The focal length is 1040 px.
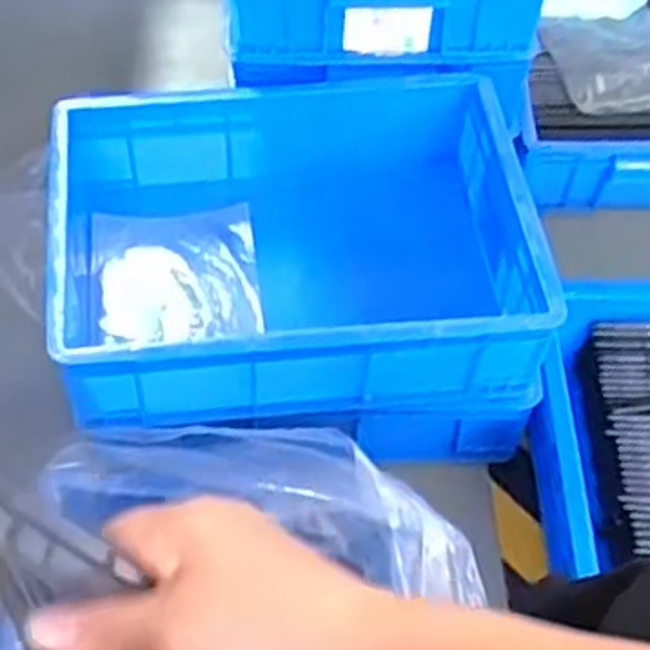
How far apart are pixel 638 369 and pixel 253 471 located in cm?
40.4

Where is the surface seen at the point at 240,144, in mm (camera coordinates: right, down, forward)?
(-82, -174, 1016)

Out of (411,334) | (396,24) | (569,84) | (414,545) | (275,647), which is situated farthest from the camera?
(569,84)

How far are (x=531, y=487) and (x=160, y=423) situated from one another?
0.358 meters

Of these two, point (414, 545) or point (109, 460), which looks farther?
point (109, 460)

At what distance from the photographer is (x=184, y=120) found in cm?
101.0

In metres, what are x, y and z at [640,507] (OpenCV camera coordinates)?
(0.273, 0.158, 0.903)

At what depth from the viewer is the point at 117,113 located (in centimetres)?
100.6

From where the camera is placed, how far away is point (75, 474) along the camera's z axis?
83.6 centimetres

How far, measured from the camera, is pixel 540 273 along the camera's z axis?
870 mm

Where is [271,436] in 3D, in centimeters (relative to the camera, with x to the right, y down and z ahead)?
(-4.3, 8.9, 82.2)

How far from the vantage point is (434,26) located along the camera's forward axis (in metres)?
1.031

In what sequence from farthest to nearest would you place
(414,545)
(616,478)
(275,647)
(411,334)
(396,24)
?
1. (396,24)
2. (616,478)
3. (411,334)
4. (414,545)
5. (275,647)

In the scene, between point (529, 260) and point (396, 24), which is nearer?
point (529, 260)

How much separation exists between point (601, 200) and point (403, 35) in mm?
324

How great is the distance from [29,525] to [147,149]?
69.7cm

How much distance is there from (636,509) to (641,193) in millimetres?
437

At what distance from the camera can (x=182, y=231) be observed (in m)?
1.012

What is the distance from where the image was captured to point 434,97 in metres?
1.037

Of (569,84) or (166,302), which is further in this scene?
(569,84)

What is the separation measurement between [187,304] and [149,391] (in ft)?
0.412

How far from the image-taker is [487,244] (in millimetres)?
1005

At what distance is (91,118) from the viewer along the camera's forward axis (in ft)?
3.267
